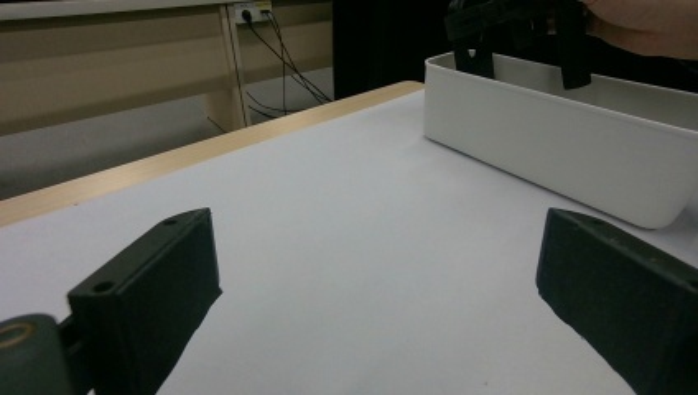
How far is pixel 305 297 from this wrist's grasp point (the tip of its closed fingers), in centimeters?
16.0

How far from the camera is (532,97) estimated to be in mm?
333

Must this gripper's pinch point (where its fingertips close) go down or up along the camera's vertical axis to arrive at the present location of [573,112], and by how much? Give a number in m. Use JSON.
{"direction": "up", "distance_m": 0.082}

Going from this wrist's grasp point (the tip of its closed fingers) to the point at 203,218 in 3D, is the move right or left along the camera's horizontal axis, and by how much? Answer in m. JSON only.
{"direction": "left", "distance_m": 0.045}

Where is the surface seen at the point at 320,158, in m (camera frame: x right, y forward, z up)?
(-0.034, 0.423, 0.046)

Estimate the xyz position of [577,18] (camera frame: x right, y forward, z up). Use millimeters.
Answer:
(212, 329, 166)

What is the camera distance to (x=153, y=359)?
0.217ft

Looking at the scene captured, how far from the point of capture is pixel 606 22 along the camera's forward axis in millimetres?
319

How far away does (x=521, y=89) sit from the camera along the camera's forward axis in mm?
338

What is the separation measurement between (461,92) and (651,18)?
0.160 m

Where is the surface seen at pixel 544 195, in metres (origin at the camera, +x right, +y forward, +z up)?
(0.199, 0.363, 0.003)

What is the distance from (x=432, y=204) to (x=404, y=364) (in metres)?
0.170

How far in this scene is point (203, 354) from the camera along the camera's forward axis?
217mm

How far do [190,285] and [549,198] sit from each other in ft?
1.201

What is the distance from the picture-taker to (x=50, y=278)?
26.4 centimetres

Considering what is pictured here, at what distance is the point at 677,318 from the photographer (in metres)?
0.062

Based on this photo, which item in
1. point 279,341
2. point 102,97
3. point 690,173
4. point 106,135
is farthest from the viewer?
point 106,135

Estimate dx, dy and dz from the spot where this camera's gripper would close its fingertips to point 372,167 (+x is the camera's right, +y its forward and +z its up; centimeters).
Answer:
(1.7, 29.3, 4.2)

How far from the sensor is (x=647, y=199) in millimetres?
298

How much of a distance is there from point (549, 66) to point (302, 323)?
1.271 feet

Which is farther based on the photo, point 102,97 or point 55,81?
point 102,97

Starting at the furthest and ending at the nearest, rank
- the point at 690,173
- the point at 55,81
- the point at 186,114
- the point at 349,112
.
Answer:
the point at 186,114, the point at 55,81, the point at 349,112, the point at 690,173

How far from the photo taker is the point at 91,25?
49.61 inches

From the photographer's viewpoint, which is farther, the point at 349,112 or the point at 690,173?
the point at 349,112

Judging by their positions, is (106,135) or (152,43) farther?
(106,135)

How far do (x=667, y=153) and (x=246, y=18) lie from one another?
163.7cm

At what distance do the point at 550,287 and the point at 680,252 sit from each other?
0.297 m
